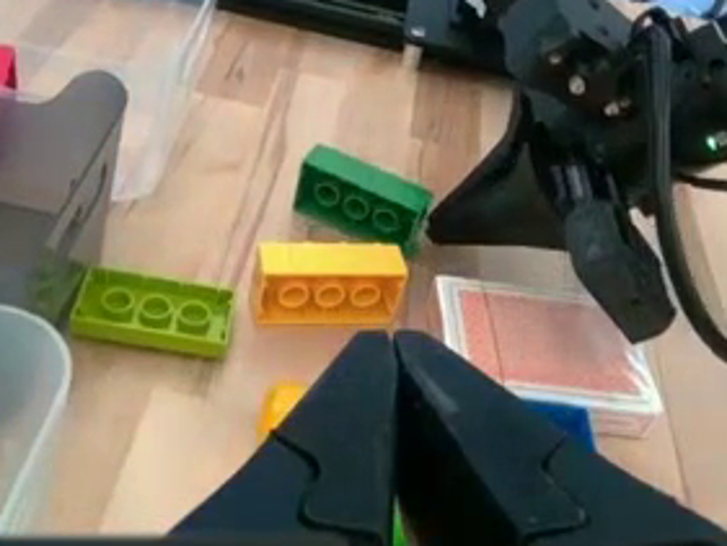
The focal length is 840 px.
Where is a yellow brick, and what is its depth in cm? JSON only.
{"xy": [327, 283], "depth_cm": 36.1}
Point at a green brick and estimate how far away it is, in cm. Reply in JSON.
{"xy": [138, 309], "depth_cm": 35.5}
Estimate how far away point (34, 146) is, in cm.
37.6
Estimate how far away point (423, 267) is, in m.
0.416
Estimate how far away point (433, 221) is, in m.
0.422
